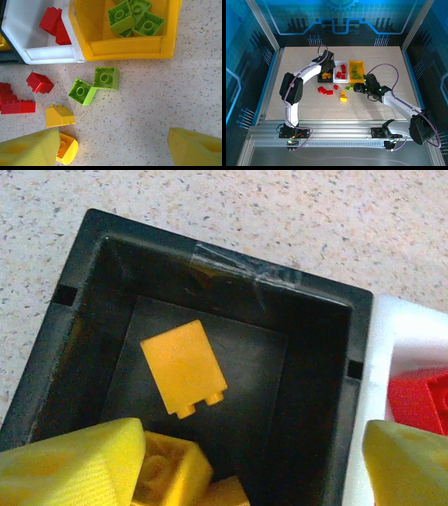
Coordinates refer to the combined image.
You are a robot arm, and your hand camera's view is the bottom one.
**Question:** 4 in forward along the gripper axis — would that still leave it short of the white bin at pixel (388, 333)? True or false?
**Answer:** false

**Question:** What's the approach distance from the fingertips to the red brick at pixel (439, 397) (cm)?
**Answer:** 6.3 cm

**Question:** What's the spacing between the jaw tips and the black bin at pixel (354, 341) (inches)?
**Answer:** 2.3 in

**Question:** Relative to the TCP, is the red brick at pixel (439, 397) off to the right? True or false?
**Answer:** true

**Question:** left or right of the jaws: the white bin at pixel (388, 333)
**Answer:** right

